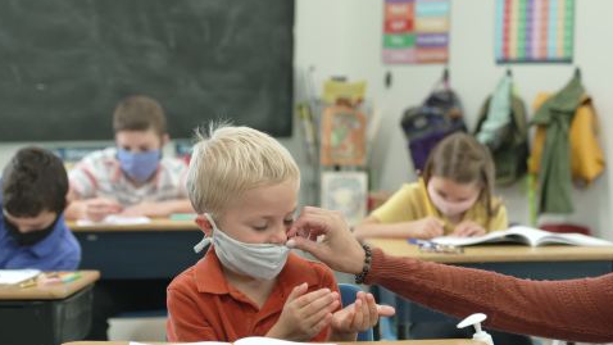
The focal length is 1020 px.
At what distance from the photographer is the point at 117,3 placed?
560 cm

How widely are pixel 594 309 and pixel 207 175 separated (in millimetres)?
827

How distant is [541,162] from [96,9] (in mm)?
2526

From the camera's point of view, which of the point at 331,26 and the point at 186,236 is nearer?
the point at 186,236

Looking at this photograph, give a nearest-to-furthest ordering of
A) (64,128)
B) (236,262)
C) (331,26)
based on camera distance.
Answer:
(236,262), (64,128), (331,26)

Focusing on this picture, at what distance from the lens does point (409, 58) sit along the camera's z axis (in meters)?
6.19

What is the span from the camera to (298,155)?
6.37m

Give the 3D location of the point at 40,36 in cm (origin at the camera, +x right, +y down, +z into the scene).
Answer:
(-139, -71, 533)

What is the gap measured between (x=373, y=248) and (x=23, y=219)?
4.52ft

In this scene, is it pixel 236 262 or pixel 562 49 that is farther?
pixel 562 49

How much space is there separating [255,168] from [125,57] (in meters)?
3.77

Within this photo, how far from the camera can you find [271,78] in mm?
6172

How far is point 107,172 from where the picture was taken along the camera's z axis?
178 inches

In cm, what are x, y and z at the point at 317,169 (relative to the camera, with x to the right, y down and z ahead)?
(7, -2, 632)

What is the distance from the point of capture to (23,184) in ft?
9.87

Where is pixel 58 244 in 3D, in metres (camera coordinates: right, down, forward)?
(-0.79, 0.23, 3.23)

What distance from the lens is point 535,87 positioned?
5682 mm

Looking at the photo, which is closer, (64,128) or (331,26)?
(64,128)

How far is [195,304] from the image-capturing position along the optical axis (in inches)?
79.0

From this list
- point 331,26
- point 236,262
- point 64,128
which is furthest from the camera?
point 331,26

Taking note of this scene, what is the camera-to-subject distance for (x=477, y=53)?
592 centimetres

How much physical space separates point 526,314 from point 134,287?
7.89 ft

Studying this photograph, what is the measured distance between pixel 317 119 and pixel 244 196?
14.1ft
